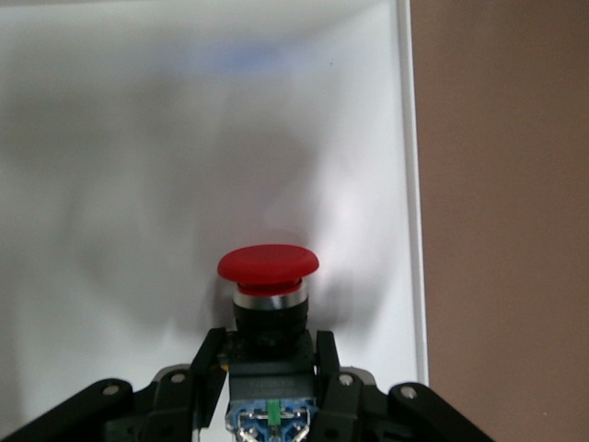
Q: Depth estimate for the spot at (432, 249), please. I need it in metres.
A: 0.245
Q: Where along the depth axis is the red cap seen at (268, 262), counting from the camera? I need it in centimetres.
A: 14.0
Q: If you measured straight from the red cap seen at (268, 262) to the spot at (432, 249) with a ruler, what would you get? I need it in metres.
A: 0.148
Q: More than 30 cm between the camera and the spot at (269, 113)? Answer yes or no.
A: no
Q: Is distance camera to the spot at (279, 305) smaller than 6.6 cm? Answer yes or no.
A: no
